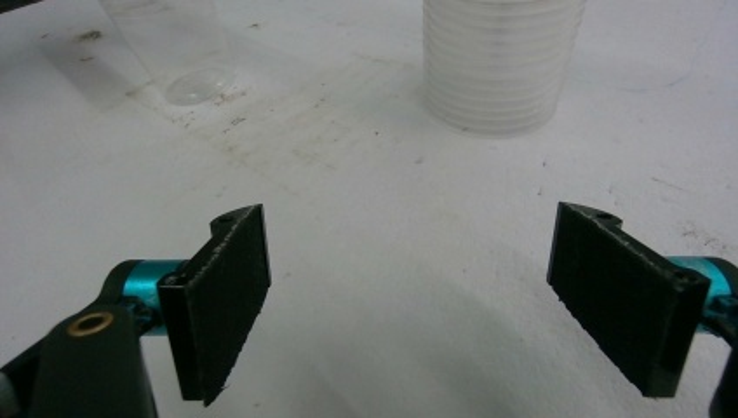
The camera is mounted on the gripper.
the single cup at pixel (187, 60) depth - 9 inches
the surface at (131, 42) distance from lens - 8 inches
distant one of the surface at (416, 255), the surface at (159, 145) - the surface at (159, 145)
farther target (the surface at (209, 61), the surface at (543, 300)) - the surface at (209, 61)
